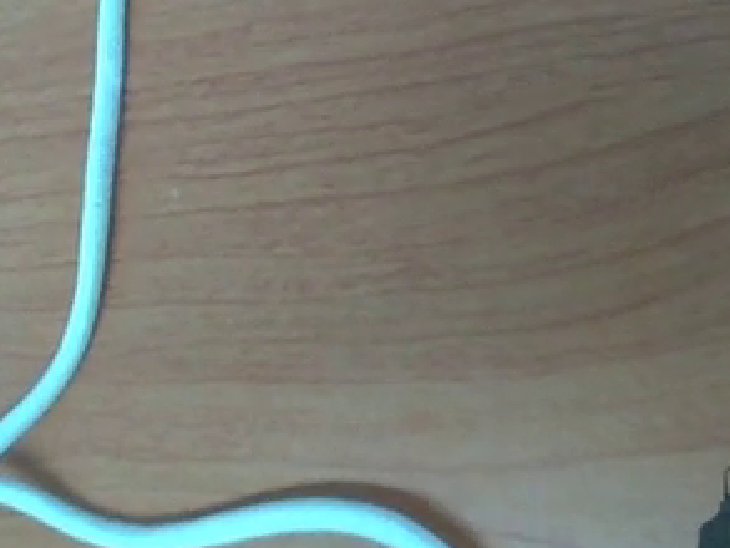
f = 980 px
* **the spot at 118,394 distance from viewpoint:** 0.204 m
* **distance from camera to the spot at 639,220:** 0.168 m
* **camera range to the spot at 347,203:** 0.187 m
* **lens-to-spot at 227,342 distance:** 0.195 m
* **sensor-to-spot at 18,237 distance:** 0.216 m
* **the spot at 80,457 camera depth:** 0.207 m
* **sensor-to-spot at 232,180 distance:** 0.197 m
